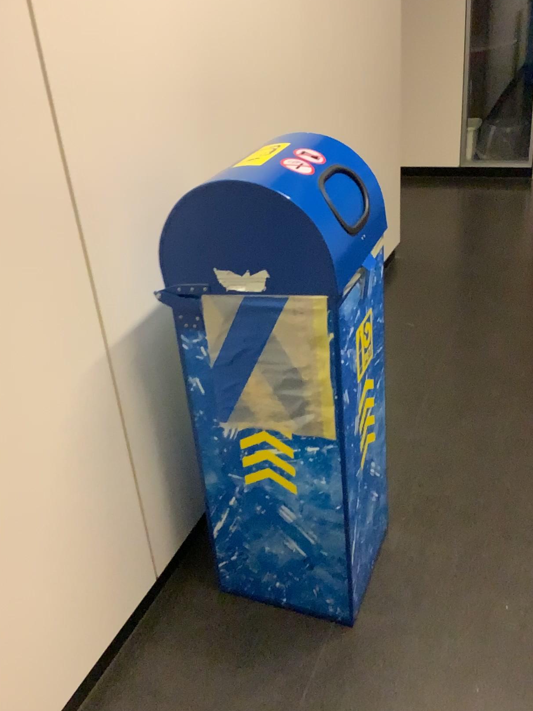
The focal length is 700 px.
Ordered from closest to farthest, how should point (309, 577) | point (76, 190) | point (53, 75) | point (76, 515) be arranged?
point (53, 75), point (76, 190), point (76, 515), point (309, 577)

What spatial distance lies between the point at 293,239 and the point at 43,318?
0.49 metres

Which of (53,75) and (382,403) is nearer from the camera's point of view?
(53,75)

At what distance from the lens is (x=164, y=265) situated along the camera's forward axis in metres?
1.41

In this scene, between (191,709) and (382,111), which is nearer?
(191,709)

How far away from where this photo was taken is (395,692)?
1558mm

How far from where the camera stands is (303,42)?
2.26m

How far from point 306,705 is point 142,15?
1.51 m

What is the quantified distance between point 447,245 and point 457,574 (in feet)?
7.85

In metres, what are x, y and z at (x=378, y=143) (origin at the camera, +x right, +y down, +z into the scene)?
(0.51, -0.97, 3.20)

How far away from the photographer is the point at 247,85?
6.40 feet

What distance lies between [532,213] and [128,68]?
3379mm

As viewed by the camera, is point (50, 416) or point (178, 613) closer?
point (50, 416)

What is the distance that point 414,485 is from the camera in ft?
7.03

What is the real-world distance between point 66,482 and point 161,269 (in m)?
0.48

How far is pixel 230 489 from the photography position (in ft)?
5.44

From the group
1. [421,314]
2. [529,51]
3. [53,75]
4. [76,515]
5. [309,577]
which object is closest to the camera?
[53,75]

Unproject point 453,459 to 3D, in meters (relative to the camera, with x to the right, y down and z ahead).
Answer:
(0.59, 0.33, 2.24)

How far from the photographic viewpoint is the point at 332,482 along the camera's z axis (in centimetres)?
159

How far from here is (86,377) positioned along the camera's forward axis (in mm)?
1451

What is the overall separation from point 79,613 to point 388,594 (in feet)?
2.49

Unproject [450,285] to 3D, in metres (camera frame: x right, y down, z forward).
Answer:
(0.89, -0.34, 3.37)

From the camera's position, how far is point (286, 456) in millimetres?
1529
